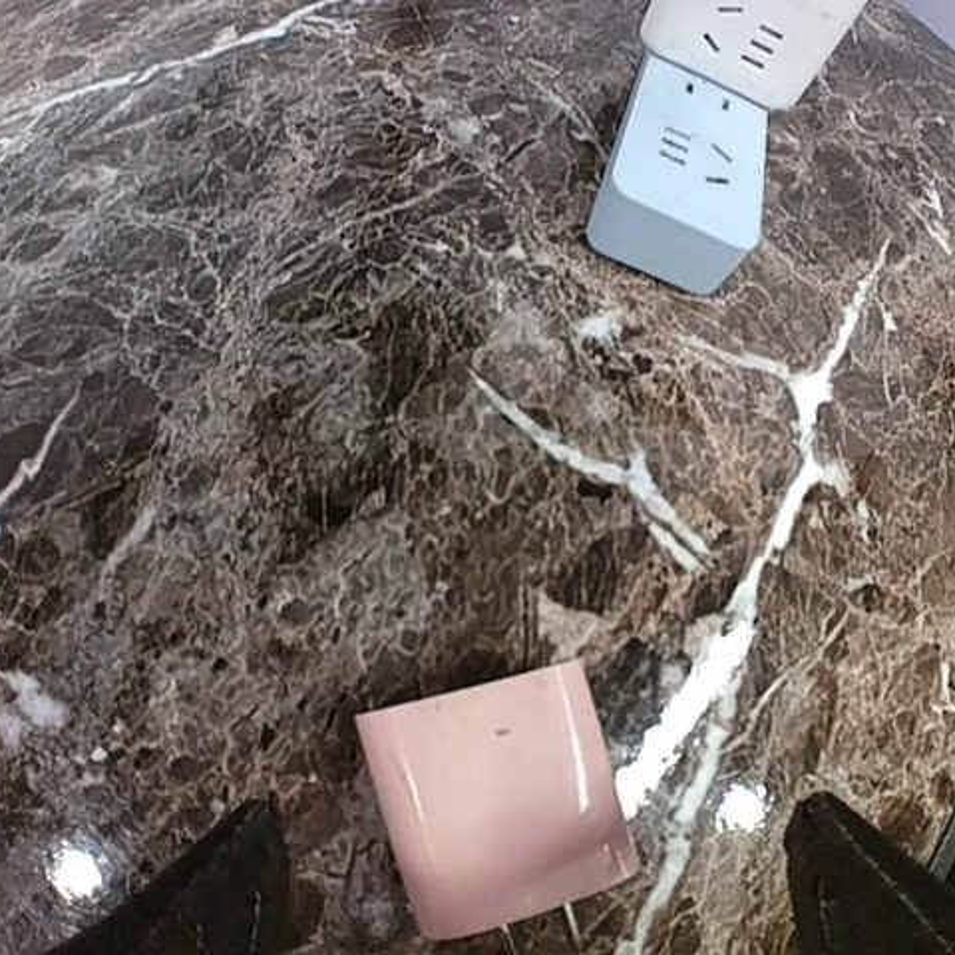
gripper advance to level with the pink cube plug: 12 mm.
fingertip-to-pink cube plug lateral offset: 8 mm to the left.
